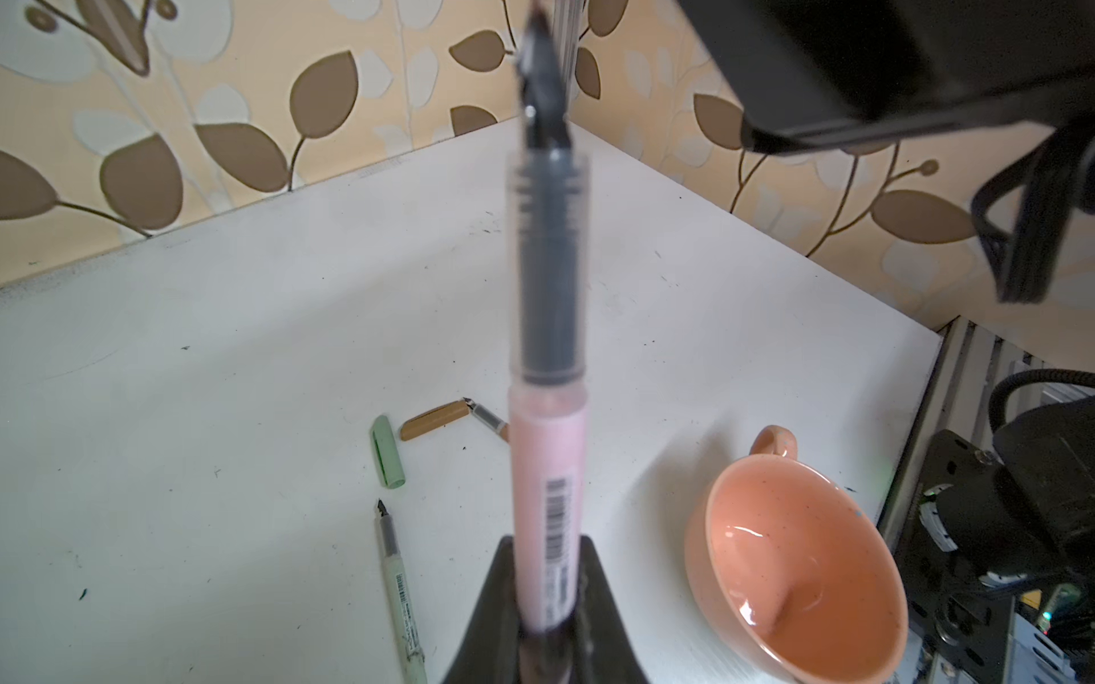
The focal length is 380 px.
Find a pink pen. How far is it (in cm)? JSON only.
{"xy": [548, 473], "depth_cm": 5.6}
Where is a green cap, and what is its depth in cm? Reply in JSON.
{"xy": [388, 451], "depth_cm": 31.0}
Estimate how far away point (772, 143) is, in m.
0.100
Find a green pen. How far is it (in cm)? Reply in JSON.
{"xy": [400, 591], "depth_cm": 25.5}
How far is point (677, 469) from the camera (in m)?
0.332
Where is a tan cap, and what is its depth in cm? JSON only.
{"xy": [432, 420], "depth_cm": 32.6}
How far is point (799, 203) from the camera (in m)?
0.573
